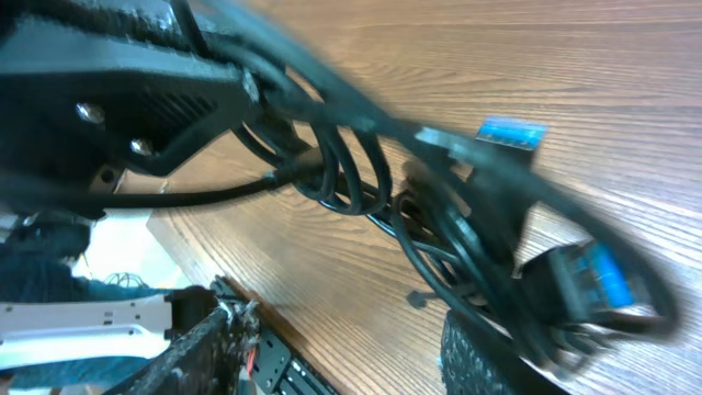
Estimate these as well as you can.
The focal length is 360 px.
camera depth of the spot at x=61, y=309	37.7 cm
depth reading for the spot at x=672, y=230	34.3 cm
farther from camera (the spot at x=649, y=239 vs the spot at x=108, y=26)	The spot at x=649, y=239
camera depth of the spot at x=42, y=120	12.0 cm
